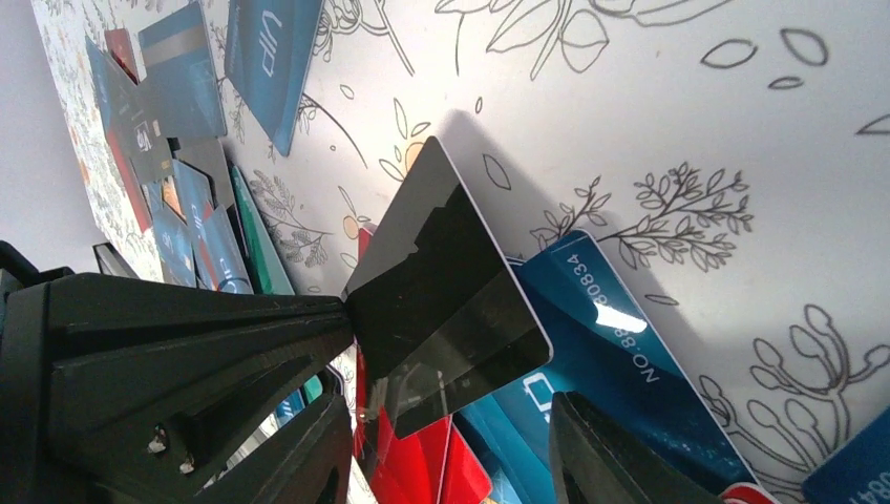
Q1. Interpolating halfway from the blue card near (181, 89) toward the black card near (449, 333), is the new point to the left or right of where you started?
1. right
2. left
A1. 1

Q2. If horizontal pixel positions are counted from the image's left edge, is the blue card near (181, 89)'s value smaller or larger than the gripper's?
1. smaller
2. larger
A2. 1

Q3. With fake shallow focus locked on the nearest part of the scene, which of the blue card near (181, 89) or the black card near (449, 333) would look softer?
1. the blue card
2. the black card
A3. 1

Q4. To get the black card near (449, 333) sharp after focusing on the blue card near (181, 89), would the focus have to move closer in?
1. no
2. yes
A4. 2

